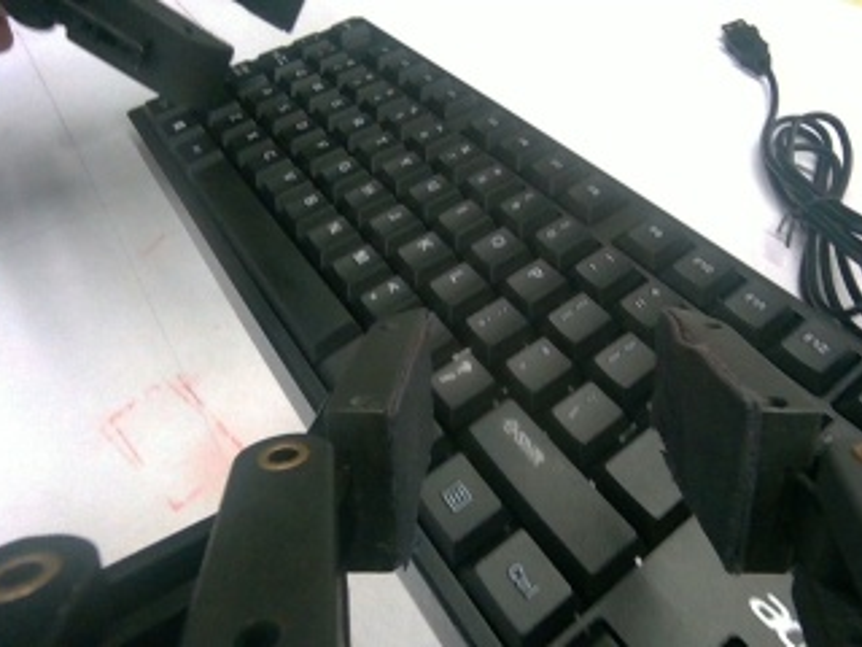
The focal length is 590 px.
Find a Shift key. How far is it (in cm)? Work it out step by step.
Location: (575, 524)
Edges: (486, 418), (617, 575)
Span in the image = sqrt((617 - 486)^2 + (575 - 418)^2) = 204 px
True span ≈ 4.7 cm
Depth = focal length * true span / span in the image = 590 * 4.7 / 204 = 13.6 cm
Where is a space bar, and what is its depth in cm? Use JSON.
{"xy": [313, 314], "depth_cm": 17.7}
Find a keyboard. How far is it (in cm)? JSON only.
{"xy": [383, 198], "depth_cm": 20.8}
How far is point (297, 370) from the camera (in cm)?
16.9
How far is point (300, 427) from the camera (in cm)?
17.4
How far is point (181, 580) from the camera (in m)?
0.062
